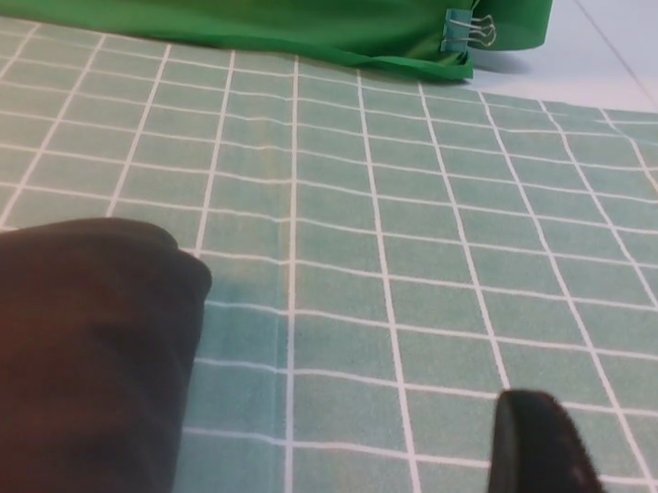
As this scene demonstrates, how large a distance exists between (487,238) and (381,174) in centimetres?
8.3

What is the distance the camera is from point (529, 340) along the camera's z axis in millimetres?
402

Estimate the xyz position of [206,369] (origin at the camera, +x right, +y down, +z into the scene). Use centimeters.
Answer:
(-5.1, 5.1, 35.0)

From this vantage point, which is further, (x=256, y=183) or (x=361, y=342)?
(x=256, y=183)

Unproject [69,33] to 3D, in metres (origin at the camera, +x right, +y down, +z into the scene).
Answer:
(-0.191, -0.157, 0.620)

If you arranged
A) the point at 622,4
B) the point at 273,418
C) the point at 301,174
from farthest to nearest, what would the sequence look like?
the point at 622,4, the point at 301,174, the point at 273,418

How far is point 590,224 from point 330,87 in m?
0.215

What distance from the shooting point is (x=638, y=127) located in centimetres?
64.1

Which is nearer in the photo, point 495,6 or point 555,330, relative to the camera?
point 555,330

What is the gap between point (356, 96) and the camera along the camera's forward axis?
2.007ft

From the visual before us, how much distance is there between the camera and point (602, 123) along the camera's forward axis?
641 mm

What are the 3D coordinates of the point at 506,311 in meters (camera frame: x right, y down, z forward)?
(0.088, 0.032, 0.419)

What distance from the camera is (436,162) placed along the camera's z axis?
54.3 cm

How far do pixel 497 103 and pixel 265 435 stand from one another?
1.297 ft

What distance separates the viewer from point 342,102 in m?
0.599

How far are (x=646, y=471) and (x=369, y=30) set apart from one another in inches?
16.15

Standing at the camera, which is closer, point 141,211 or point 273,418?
point 273,418

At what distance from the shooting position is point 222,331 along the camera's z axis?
1.221ft

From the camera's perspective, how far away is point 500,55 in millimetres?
738

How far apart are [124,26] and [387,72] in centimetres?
20.4

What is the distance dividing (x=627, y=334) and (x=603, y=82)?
36.4 centimetres

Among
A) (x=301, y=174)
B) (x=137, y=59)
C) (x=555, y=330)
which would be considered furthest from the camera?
(x=137, y=59)

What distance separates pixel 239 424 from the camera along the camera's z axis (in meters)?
0.328
